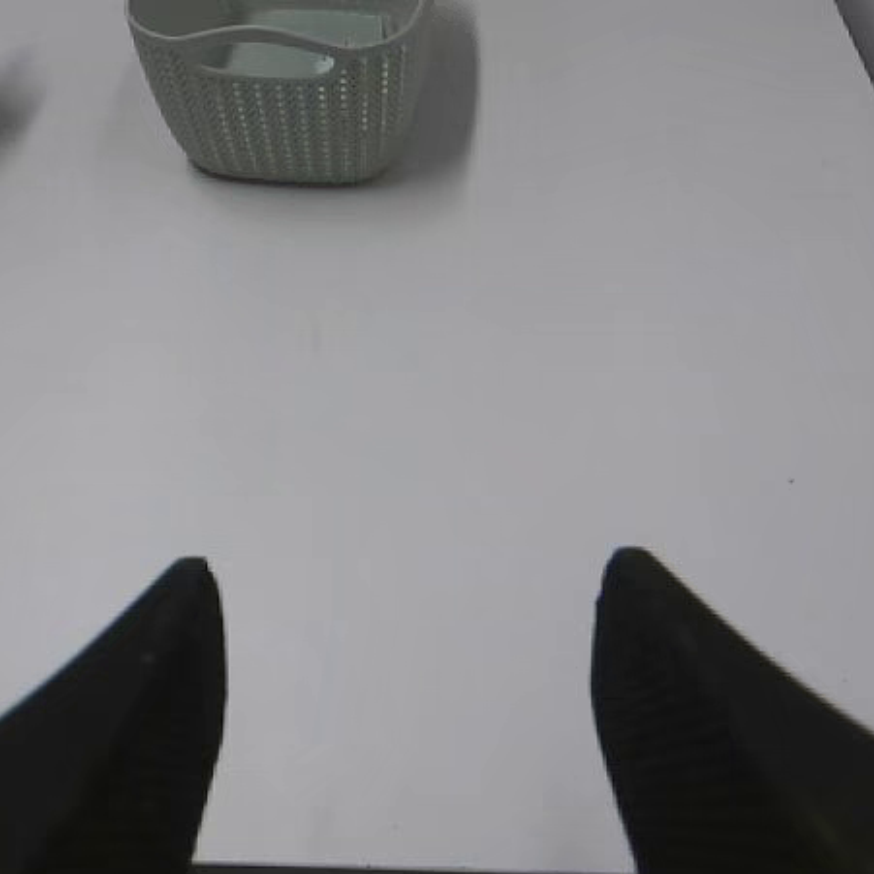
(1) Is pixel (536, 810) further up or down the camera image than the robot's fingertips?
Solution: Down.
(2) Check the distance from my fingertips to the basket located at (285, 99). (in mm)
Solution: Approximately 396mm.
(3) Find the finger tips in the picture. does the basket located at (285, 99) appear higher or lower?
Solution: Higher.
